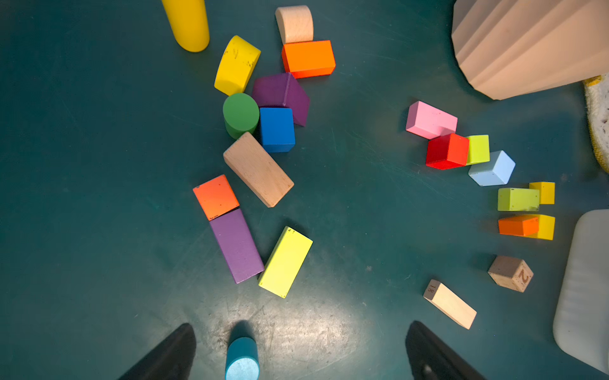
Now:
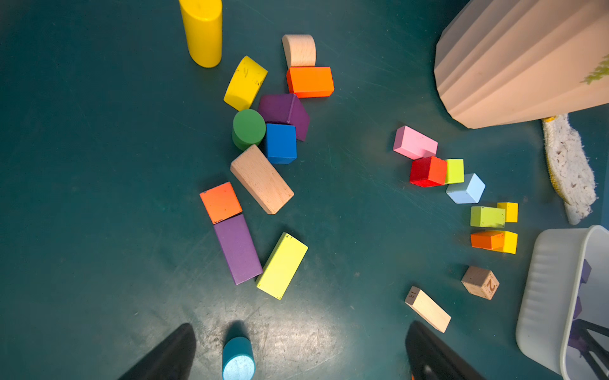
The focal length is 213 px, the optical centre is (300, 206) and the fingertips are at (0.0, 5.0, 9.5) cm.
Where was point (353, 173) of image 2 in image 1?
[361, 158]
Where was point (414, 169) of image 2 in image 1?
[430, 150]
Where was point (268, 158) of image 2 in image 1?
[264, 146]
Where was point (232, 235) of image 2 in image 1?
[229, 231]
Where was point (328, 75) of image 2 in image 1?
[328, 50]
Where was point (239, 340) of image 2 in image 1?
[243, 341]
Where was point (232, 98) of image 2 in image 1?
[223, 83]
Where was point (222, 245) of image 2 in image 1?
[219, 242]
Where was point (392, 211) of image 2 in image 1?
[407, 198]
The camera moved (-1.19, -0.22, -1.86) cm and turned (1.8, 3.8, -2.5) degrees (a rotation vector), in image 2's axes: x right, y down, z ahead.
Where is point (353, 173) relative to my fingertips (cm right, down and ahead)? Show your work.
Match in image 1: (361, 158)
Lens distortion: small
With the camera's turn undone = (361, 158) rotated by (-1.8, -3.8, 2.5) degrees = (347, 168)
Parallax in x = 347 − 353 = -6 px, too small to triangulate
Depth ≈ 26.6 cm
Right of the camera ≈ 6.7 cm
Down from the camera ≈ -3.8 cm
From the fingertips = (right, down, depth) − fingertips = (6.7, -3.8, 26.6) − (0.0, 5.0, 9.5) = (6.7, -8.8, 17.1) cm
Between the fingers? no
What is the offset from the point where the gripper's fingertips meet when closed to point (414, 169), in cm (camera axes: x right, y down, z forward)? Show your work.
Match in image 1: (430, 150)
Lens distortion: small
With the camera's turn undone = (430, 150) rotated by (-1.8, -3.8, 2.5) degrees = (413, 164)
Parallax in y = 164 − 169 = -5 px, too small to triangulate
Depth ≈ 28.9 cm
Right of the camera ≈ 15.5 cm
Down from the camera ≈ -4.7 cm
From the fingertips = (right, down, depth) − fingertips = (15.5, -4.7, 28.9) − (0.0, 5.0, 9.5) = (15.5, -9.7, 19.4) cm
Between the fingers? no
